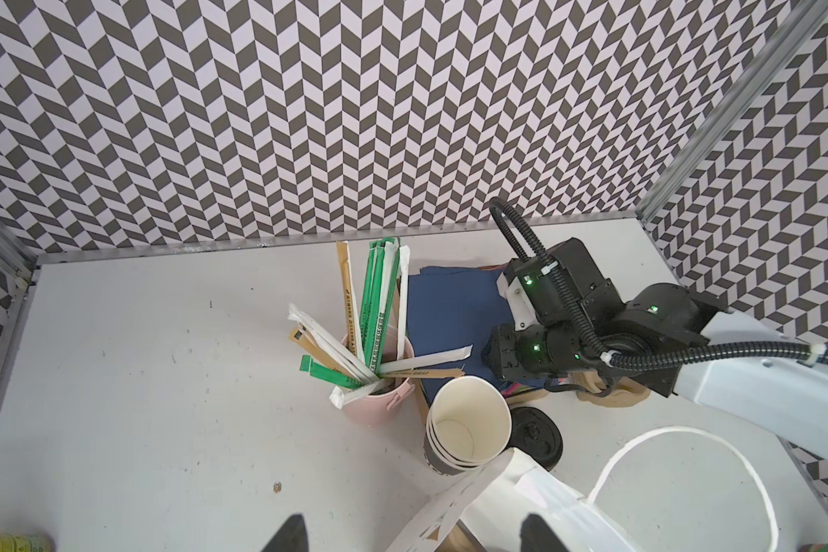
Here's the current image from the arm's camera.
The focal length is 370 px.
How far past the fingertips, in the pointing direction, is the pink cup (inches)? 12.5 in
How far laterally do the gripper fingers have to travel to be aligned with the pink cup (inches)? 1.0 in to the left
